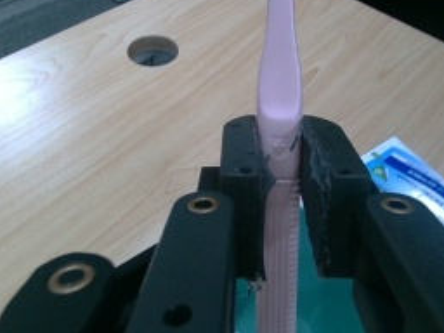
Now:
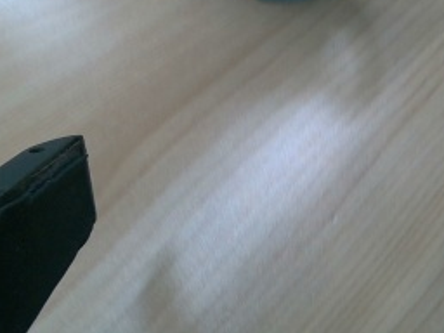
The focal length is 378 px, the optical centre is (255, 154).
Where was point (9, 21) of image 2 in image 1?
out of view
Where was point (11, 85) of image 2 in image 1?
out of view
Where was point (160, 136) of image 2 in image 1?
out of view
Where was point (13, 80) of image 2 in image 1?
out of view
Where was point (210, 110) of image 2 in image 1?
out of view
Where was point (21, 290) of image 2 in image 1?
on the gripper
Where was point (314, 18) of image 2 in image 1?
out of view
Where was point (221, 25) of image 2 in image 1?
out of view
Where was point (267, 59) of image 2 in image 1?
out of view
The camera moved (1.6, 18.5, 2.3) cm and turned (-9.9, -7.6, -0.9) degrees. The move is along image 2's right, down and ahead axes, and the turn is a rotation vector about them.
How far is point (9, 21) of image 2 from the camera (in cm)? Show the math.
In image 1: out of view, so can't triangulate
Estimated depth ~ 18.4 cm
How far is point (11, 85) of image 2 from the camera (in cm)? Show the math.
In image 1: out of view, so can't triangulate
Estimated depth ~ 16.6 cm
